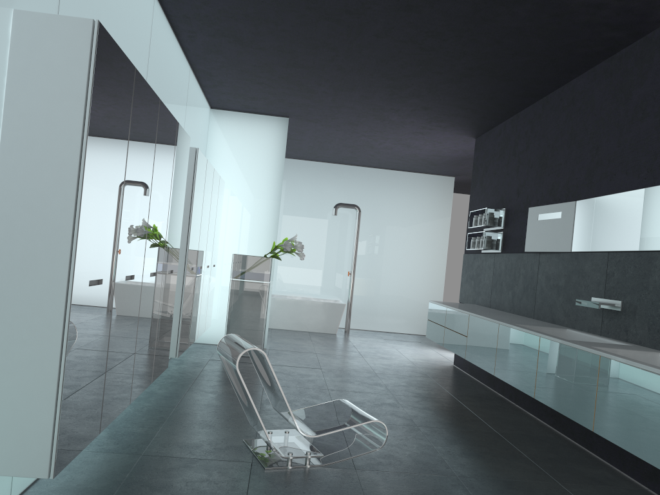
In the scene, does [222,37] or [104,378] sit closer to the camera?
[104,378]

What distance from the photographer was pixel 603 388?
12.8 ft

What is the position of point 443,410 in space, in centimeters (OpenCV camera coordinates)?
(126, 167, 632)

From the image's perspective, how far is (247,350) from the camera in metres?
3.98

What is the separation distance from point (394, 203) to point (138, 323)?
9.77 meters

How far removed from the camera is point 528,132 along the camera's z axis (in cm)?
740

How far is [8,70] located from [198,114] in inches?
219

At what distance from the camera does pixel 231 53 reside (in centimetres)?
657

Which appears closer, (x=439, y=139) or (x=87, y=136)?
(x=87, y=136)

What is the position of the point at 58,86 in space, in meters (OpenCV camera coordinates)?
(-1.30, -0.83, 2.73)

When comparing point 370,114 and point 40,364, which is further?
point 370,114

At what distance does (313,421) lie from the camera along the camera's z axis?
4505mm

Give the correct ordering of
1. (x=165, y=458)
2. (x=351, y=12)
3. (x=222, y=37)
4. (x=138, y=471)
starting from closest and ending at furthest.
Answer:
(x=138, y=471)
(x=165, y=458)
(x=351, y=12)
(x=222, y=37)

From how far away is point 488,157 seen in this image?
28.9ft

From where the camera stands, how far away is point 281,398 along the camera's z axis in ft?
13.8

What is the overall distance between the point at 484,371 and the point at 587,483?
144 inches

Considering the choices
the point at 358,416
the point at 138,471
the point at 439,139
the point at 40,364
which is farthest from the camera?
the point at 439,139

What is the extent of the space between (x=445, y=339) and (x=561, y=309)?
1875mm

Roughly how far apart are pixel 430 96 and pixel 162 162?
4.23 meters

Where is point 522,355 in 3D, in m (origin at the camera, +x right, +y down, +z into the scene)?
(1.75, 0.87, 5.21)

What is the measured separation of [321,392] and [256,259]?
2573mm

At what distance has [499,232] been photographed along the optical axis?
7.92 m

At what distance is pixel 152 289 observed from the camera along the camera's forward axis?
4.46 m
